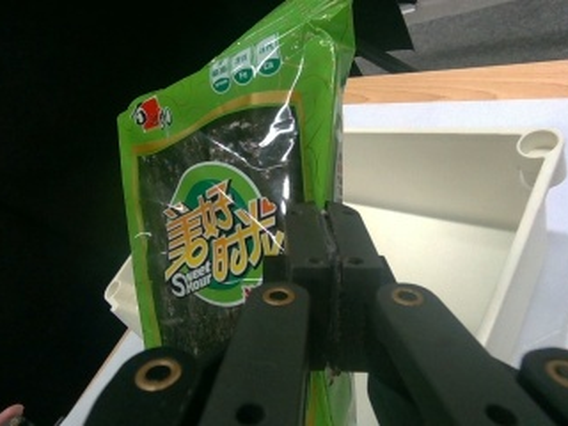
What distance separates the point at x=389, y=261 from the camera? Approx. 28.3 centimeters.
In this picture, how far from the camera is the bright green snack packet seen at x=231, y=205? Approx. 14.6 centimeters.
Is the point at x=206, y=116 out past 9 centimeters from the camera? Yes.
